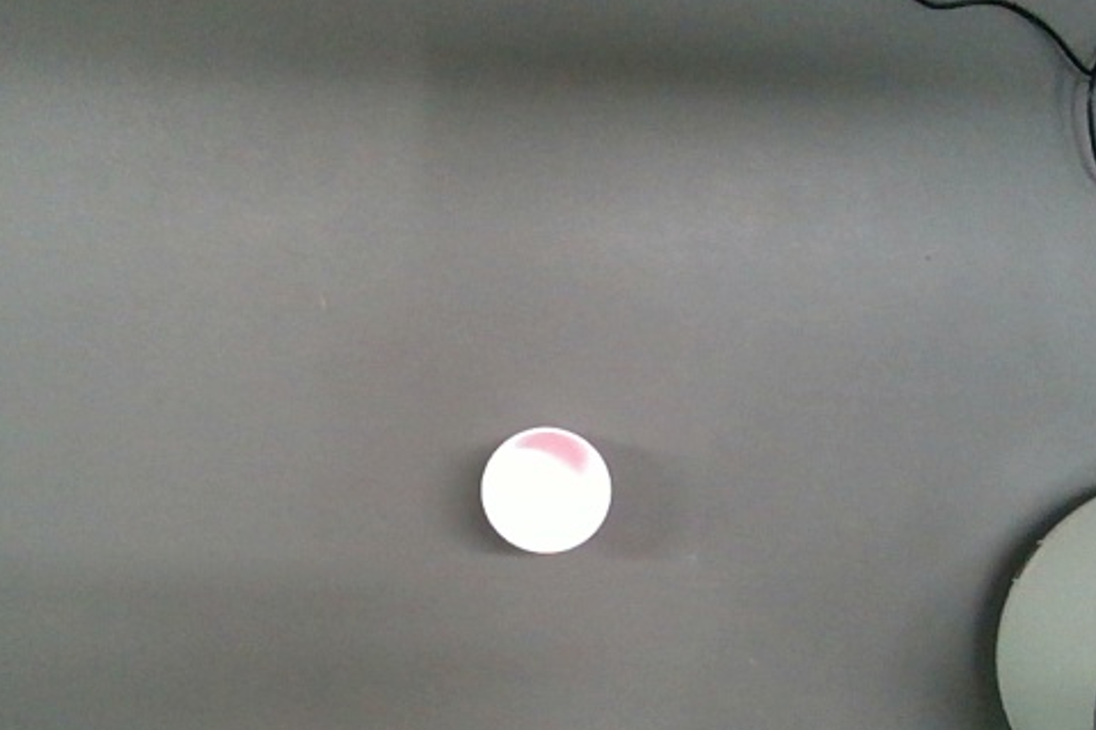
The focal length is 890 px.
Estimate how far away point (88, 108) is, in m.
0.605
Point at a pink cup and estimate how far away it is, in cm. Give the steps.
Location: (543, 493)
Endpoints: (479, 490), (612, 490)
Apparent size = 612 − 479 = 133 px
Actual size ≈ 8.4 cm
Distance from the camera = focal length × actual size ÷ apparent size = 890 × 8.4 ÷ 133 = 56.2 cm
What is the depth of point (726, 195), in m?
0.590
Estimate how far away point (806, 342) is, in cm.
59.9
